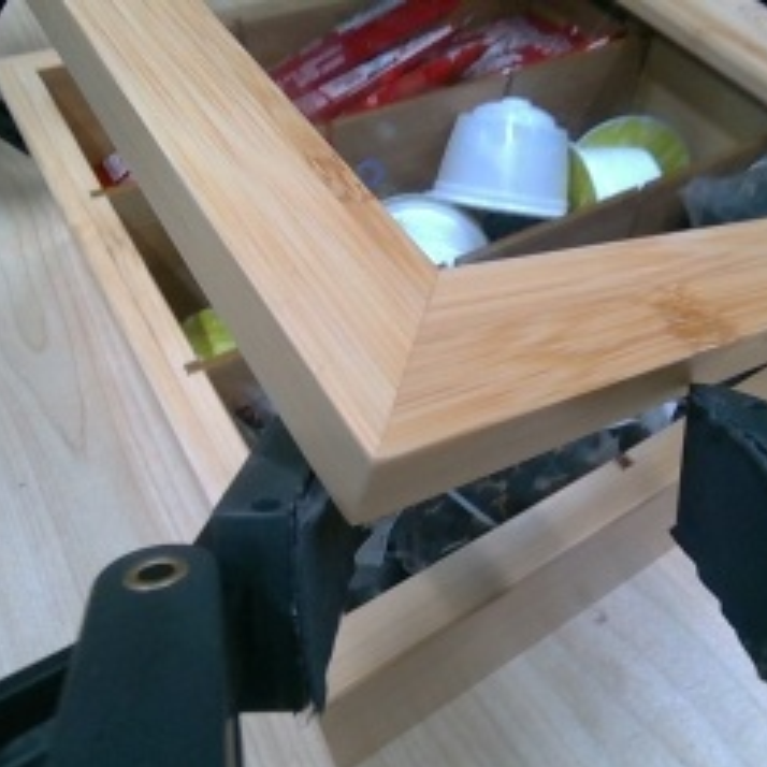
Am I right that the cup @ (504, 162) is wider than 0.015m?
Yep.
